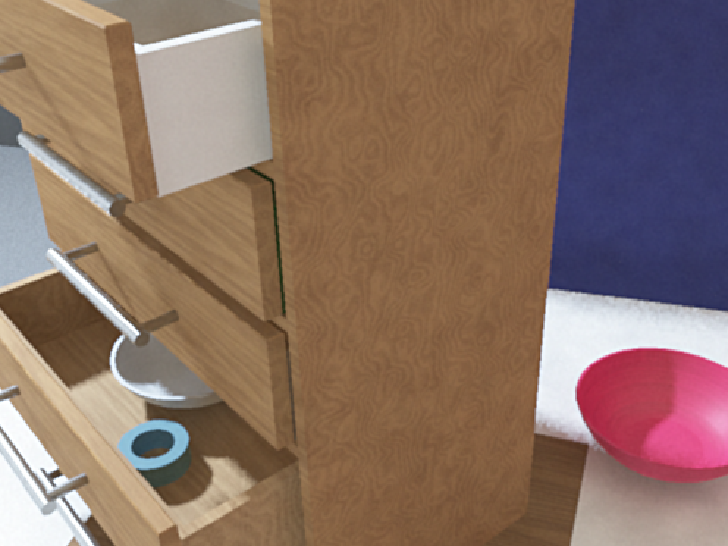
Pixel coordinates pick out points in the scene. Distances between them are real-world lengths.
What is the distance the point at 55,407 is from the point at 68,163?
0.164 m

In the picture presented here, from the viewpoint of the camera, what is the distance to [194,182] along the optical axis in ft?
1.372

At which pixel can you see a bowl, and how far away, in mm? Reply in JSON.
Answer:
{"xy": [672, 414], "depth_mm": 837}

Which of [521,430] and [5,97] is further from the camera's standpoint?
[521,430]

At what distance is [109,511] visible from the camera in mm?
570

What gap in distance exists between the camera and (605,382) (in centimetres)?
84.0

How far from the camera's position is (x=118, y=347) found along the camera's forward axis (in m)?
0.725

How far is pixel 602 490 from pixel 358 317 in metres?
0.366

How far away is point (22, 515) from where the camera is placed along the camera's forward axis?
0.757 m

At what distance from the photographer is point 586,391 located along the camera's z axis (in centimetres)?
81.8

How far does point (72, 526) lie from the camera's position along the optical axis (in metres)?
0.672

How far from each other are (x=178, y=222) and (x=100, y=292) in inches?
4.31

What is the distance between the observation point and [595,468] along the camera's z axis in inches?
30.98

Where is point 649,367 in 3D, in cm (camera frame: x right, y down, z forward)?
(27.3, 9.0, 85.1)

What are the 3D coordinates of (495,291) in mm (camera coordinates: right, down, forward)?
(87, 12, 588)

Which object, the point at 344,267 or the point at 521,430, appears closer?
the point at 344,267

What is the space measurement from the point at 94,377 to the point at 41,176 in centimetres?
17.3
